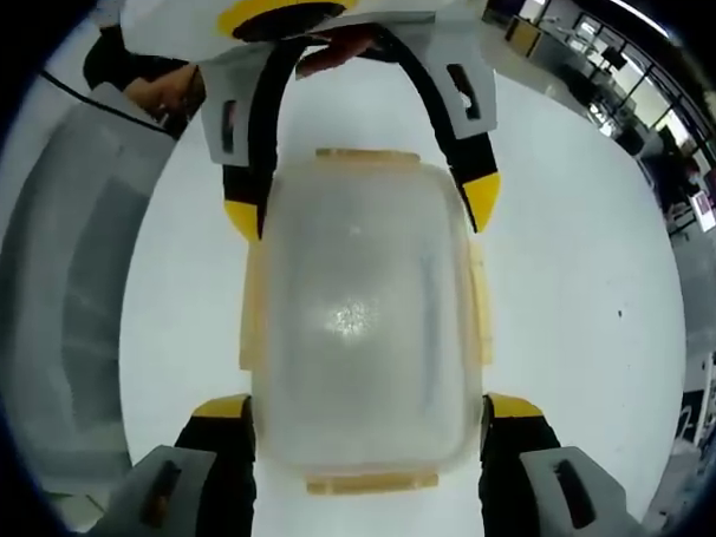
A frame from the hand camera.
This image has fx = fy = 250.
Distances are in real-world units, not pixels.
need distance the spot at pixel column 352, row 214 to the spot at pixel column 236, row 241
0.104 meters.
The spot at pixel column 379, row 381 and the spot at pixel column 572, row 251: which is further from the camera?
The spot at pixel column 572, row 251.
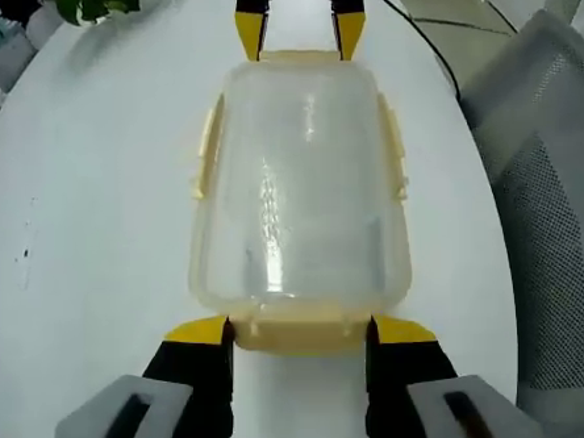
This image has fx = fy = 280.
need distance the spot at pixel column 209, row 73 to the spot at pixel column 190, row 54
0.076 meters.
The spot at pixel column 96, row 187 and the spot at pixel column 429, row 170: which is further from the camera?
The spot at pixel column 96, row 187.
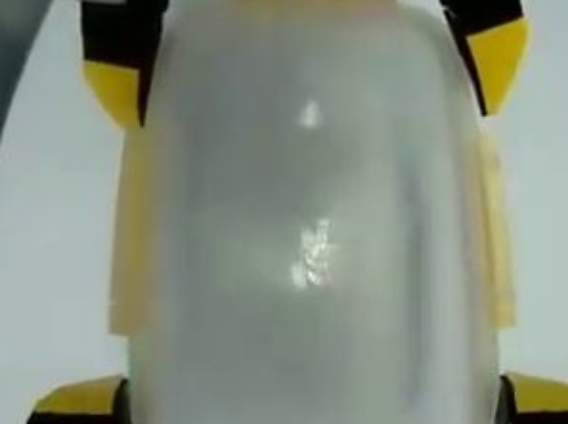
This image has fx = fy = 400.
need distance the spot at pixel column 243, row 109 to the spot at pixel column 373, row 222
0.066 meters.
